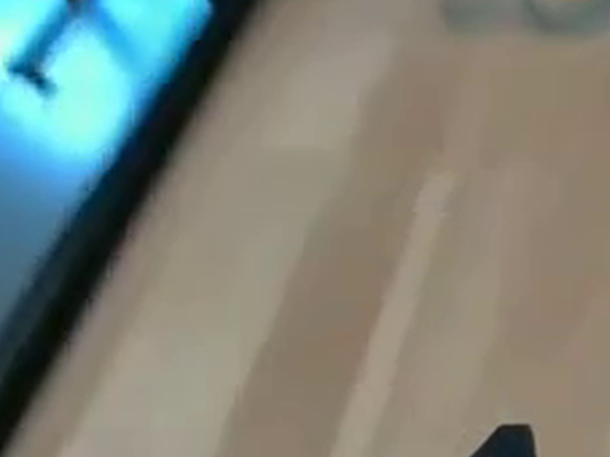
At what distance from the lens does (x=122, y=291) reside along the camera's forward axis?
407 mm

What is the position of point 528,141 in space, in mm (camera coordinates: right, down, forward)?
(88, -35, 340)

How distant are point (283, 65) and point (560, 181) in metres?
0.196

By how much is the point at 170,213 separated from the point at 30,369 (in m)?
0.092

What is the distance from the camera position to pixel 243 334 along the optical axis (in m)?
0.349

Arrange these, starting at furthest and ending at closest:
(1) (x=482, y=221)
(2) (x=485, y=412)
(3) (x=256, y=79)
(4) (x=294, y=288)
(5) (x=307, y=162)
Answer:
(3) (x=256, y=79), (5) (x=307, y=162), (4) (x=294, y=288), (1) (x=482, y=221), (2) (x=485, y=412)

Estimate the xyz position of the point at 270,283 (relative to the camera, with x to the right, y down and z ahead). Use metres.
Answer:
(-0.013, 0.023, 0.362)

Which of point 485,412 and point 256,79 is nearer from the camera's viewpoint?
point 485,412

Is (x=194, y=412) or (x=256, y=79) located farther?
(x=256, y=79)

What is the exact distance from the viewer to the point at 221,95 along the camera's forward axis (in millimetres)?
478

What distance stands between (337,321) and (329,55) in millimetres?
175

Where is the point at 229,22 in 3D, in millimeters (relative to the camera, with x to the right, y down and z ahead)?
(-38, -113, 518)

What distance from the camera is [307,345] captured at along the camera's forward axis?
32.7cm

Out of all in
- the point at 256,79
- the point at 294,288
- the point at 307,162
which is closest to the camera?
the point at 294,288

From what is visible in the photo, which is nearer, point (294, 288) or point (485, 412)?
point (485, 412)

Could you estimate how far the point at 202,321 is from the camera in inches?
14.43

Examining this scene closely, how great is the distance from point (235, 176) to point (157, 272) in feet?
0.190

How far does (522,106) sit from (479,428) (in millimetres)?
150

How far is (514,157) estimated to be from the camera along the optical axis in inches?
13.29

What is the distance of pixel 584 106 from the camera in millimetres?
338

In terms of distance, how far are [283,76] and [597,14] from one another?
6.44 inches

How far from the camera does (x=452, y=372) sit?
284mm

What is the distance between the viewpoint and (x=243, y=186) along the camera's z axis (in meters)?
0.415
